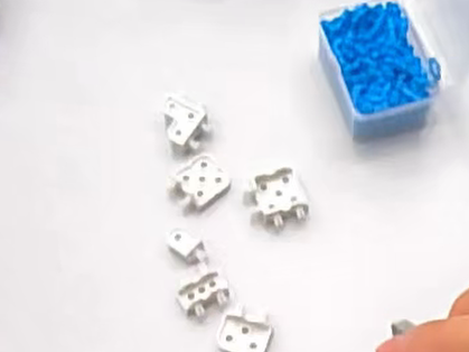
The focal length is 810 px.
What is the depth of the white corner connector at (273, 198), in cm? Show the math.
Opposite edges: (263, 172), (282, 229)
Real span ≈ 3.2 cm
Span in pixels = √((282 - 263)² + (229 - 172)²) = 60 px
Depth = focal length × real span / span in pixels = 810 × 3.2 / 60 = 43.2 cm
